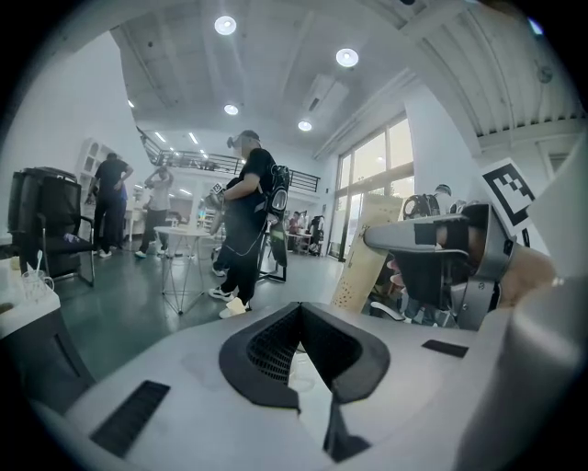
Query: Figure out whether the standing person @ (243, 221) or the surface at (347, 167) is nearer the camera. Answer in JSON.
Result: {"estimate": "standing person @ (243, 221)"}
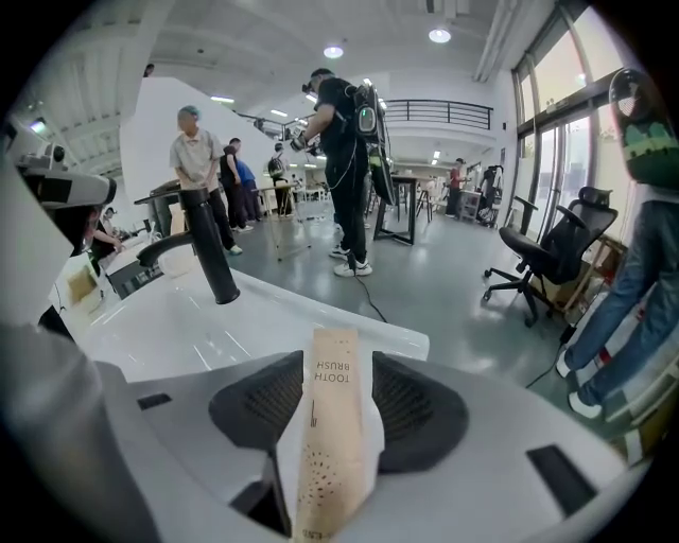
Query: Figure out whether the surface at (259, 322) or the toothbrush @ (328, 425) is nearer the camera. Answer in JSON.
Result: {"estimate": "toothbrush @ (328, 425)"}
